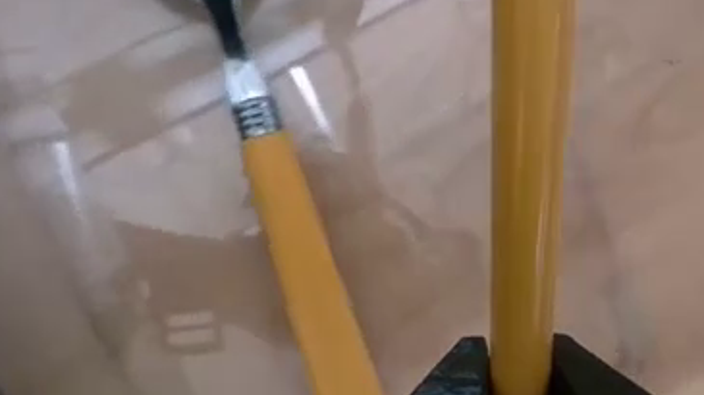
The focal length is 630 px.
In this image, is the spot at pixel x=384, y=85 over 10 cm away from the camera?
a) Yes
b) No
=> a
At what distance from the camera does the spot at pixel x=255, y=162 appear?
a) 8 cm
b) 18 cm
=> b
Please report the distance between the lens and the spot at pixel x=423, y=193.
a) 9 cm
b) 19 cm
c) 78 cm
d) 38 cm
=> b
